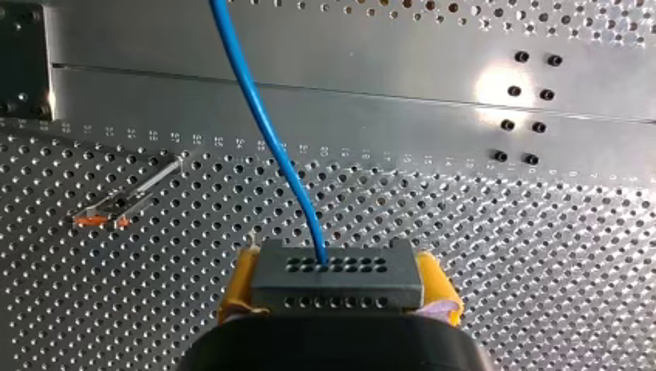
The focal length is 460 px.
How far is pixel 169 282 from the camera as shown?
48.1 centimetres

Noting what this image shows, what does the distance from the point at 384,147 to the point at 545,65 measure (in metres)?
0.16

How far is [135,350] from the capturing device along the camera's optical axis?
50.5 cm

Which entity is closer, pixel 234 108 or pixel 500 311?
pixel 234 108

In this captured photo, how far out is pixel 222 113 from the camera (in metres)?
0.43

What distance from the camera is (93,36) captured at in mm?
409

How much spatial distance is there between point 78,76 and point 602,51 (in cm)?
46.8

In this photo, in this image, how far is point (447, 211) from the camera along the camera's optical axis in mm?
461

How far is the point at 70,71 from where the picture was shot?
1.370ft

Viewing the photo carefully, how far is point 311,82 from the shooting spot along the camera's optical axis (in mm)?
422

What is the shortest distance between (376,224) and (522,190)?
0.14 m

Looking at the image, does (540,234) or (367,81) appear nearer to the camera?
(367,81)

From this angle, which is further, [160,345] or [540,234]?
[160,345]

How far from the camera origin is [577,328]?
0.50 meters

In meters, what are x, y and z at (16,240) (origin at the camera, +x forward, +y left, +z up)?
(0.465, 0.312, -0.042)

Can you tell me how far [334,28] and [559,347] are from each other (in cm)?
40.8

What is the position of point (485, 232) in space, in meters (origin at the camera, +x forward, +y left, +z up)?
(0.468, -0.156, -0.034)

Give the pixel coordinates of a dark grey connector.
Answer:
(336, 286)

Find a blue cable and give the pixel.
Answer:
(263,122)
